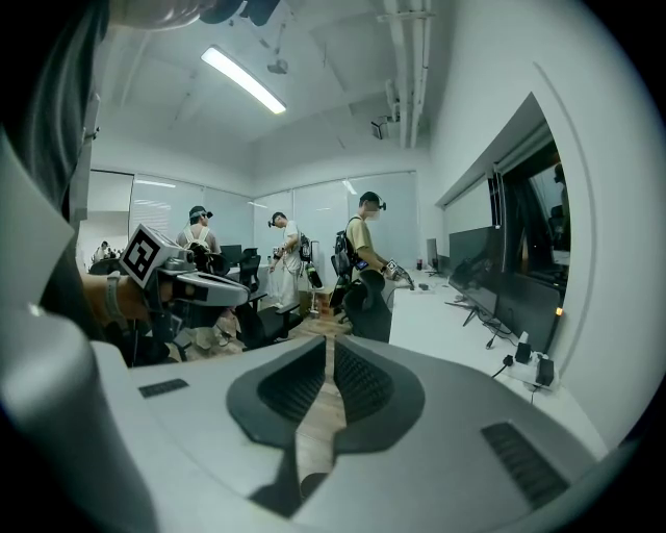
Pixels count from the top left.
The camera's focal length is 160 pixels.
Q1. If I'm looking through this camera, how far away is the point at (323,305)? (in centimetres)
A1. Approximately 254.3 cm.

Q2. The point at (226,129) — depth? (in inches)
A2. Looks like 99.1 in.

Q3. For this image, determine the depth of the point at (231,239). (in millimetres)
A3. Looks like 3044 mm.

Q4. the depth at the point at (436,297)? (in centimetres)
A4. I'd estimate 101.1 cm.

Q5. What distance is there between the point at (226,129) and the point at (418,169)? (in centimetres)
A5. 404.0 cm or so.

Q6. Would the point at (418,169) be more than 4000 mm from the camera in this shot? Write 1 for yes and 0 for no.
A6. 0

